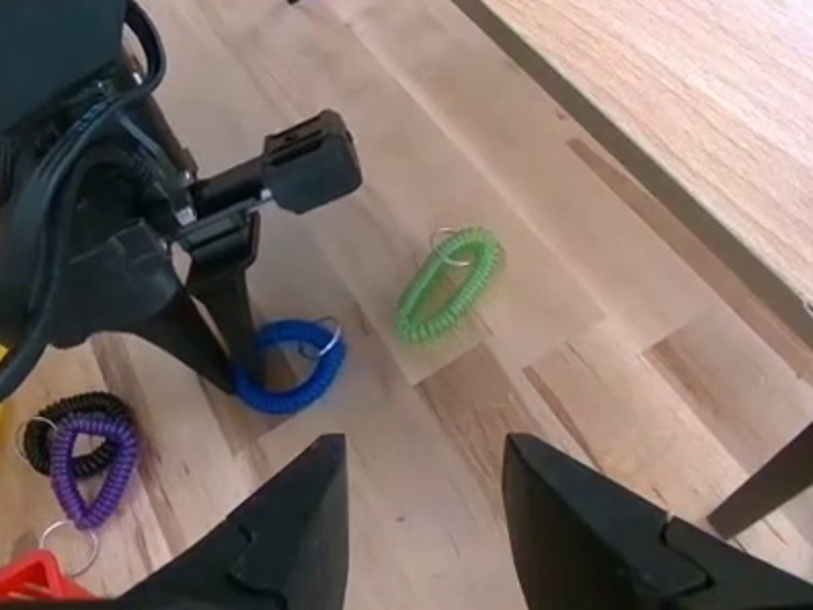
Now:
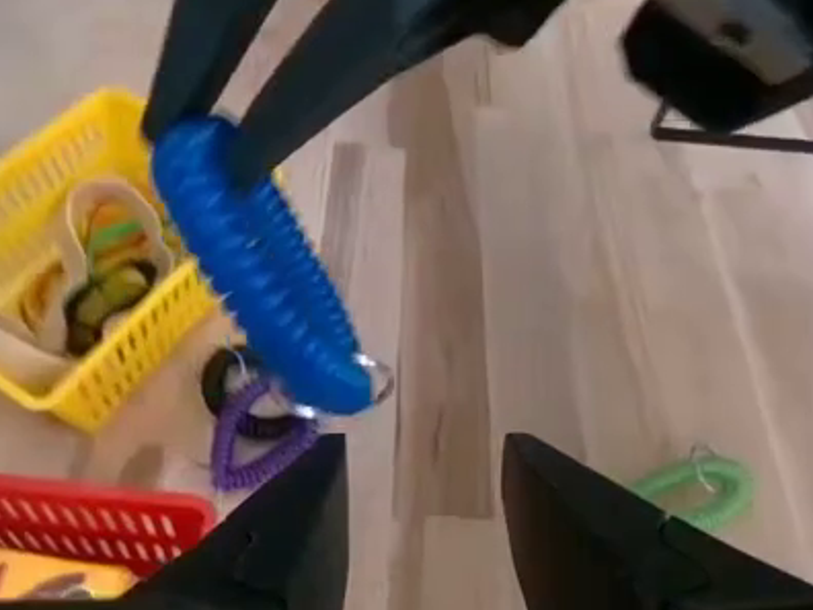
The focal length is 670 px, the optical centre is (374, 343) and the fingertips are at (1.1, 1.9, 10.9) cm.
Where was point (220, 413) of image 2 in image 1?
[52, 472]
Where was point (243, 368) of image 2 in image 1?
[54, 427]
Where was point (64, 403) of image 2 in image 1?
out of view
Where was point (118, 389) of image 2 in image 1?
out of view
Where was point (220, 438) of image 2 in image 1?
[62, 491]
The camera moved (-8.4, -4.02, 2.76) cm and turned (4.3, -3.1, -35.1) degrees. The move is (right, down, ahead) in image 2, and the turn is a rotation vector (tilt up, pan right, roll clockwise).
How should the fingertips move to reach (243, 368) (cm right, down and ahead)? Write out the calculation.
In image 1: (54, 427)
Lens distortion: small
Without the rotation = (54, 427) rotated by (-4.3, 3.1, 35.1) degrees = (90, 288)
Parallax in x = 90 - 243 = -153 px
Pixels from centre = 90 - 374 = -284 px
Depth = (focal length × move right - pixels from centre × move ahead) / parallax = (670 × (-8.4) - (-284) × 2.76) / (-153) = (-5628 - (-783.84)) / (-153) = -4844.16 / (-153) = 31.7 cm
Right of the camera = (x - centre x) × depth / focal length = (243 - 374) × 31.7 / 670 = -6.2 cm
Down from the camera = (y - centre y) × depth / focal length = (368 - 343) × 31.7 / 670 = 1.2 cm
From the fingertips = (right, down, depth) - fingertips = (-6.2, 1.2, 31.7) - (1.1, 1.9, 10.9) = (-7.3, -0.7, 20.8) cm
Between the fingers? no
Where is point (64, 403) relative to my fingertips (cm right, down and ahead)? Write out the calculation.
In image 1: out of view, so can't triangulate
Depth ≈ 25.1 cm
Right of the camera = (x - centre x) × depth / focal length = (64 - 374) × 25.1 / 670 = -11.6 cm
Down from the camera = (y - centre y) × depth / focal length = (403 - 343) × 25.1 / 670 = 2.2 cm
From the fingertips = (right, down, depth) - fingertips = (-11.6, 2.2, 25.1) - (1.1, 1.9, 10.9) = (-12.7, 0.3, 14.2) cm
Between the fingers? no
